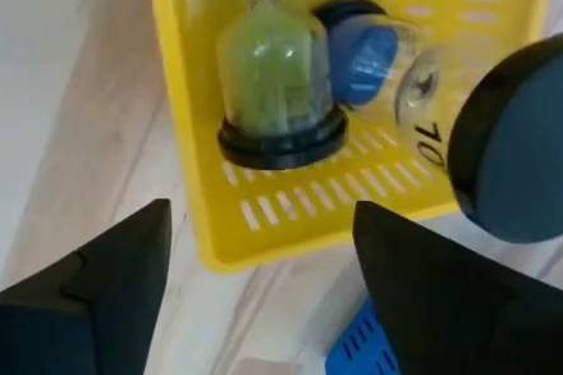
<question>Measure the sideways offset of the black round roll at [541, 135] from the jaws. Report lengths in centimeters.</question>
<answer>It's 5.2 cm right.</answer>
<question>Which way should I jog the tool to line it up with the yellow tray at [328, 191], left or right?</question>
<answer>Right, as far as I can tell.</answer>
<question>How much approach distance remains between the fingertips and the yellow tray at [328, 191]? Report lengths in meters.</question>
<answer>Around 0.041 m to go.</answer>
